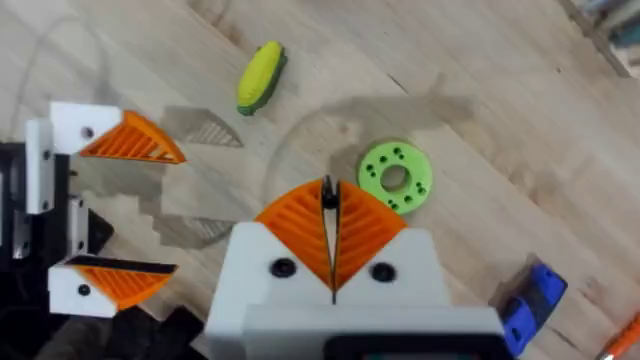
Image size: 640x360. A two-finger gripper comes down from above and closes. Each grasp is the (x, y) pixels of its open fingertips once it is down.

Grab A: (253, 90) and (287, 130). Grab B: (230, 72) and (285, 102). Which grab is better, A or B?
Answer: B

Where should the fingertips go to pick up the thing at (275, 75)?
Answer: [[239, 70], [283, 89]]

